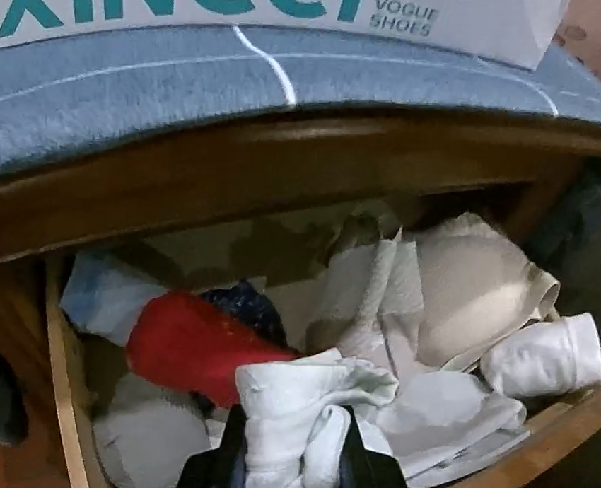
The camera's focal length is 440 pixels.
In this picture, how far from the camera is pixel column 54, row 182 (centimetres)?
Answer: 11.2 cm
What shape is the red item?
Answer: The red item is a rounded, elongated shape.
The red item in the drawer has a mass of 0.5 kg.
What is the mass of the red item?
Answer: The red item has a mass of 0.5 kg.
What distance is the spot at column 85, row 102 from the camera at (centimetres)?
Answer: 11.2 cm
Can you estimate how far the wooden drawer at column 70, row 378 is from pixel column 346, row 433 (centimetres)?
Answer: 18.8 cm
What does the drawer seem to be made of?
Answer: Brown wood
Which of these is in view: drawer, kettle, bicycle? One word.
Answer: Drawer
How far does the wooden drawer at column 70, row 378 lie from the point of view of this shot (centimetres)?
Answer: 21.7 cm
